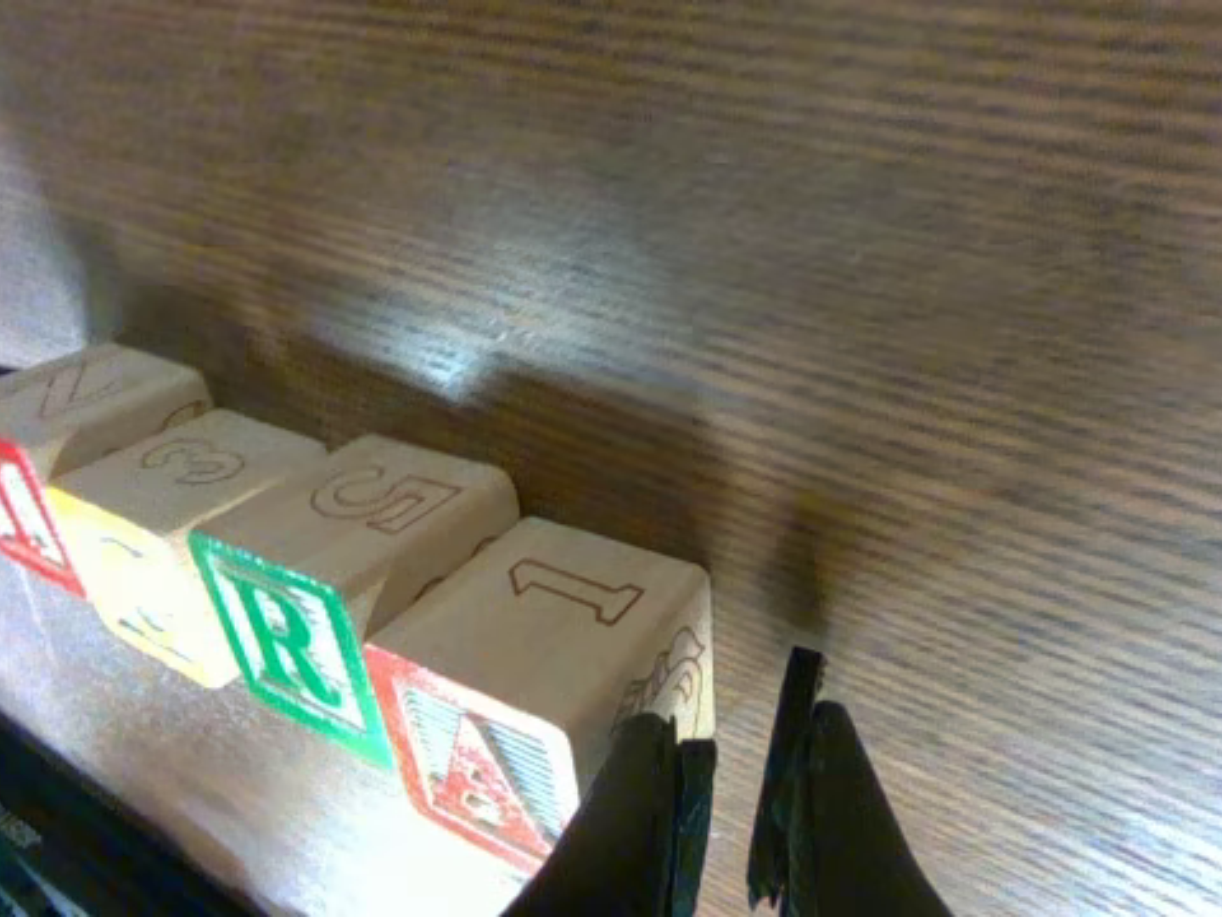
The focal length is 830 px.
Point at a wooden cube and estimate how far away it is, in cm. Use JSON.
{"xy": [553, 640], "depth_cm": 9.6}
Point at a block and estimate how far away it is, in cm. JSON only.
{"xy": [39, 421], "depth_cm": 12.7}
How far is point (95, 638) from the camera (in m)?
0.242
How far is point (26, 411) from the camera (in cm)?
13.0
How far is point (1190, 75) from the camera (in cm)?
6.0
